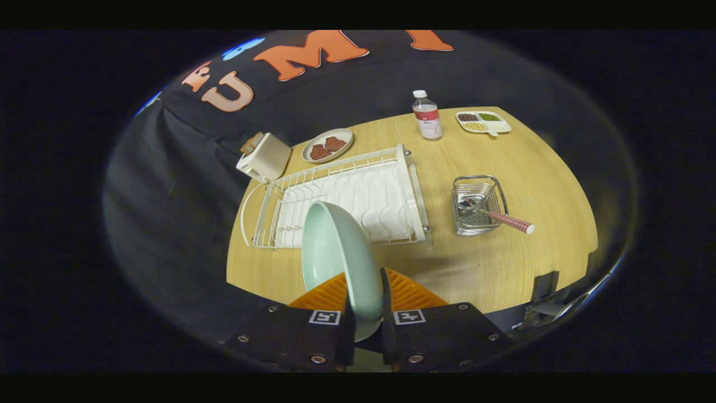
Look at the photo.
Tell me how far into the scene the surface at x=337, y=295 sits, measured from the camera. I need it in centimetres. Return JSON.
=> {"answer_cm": 10.5}
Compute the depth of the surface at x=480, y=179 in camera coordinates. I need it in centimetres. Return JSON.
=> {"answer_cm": 34.3}
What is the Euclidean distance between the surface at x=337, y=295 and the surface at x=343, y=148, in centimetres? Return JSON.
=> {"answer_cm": 51.9}
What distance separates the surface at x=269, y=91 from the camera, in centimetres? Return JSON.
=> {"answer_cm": 45.8}
